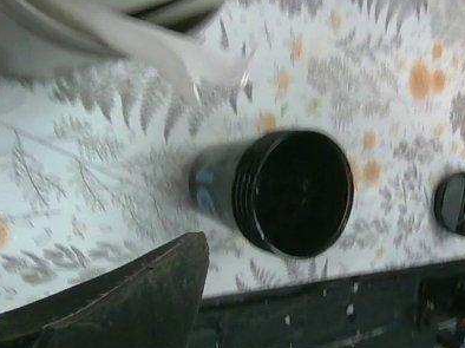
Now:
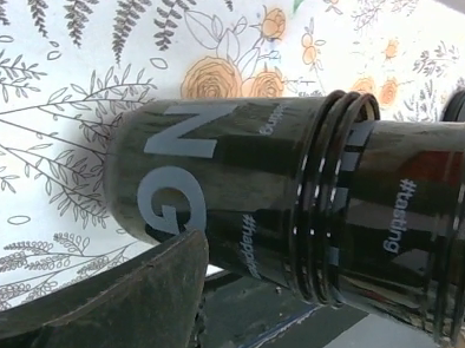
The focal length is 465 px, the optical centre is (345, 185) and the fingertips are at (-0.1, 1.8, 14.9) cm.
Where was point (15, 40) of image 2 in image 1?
[114, 130]
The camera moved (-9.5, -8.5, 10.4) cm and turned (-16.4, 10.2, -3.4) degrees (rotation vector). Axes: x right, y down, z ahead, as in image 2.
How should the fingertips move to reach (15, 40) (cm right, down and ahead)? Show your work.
In image 1: (114, 130)
Lens distortion: small
With the camera's turn undone = (114, 130) rotated by (16.4, -10.2, 3.4) degrees = (-20, -51)
Shift in y = -51 - 40 = -91 px
Pixels from centre = -51 - 185 = -236 px
Depth = (focal length * move down - pixels from centre * move ahead) / shift = (465 * (-8.5) - (-236) * 10.4) / (-91) = (-3952.5 - (-2454.4)) / (-91) = -1498.1 / (-91) = 16.5 cm
Right of the camera: about -11.9 cm
Down from the camera: about -5.2 cm
From the fingertips = (right, down, depth) - fingertips = (-11.9, -5.2, 16.5) - (-0.1, 1.8, 14.9) = (-11.8, -7.0, 1.6) cm
If I closed now, would that point be between the fingertips? no
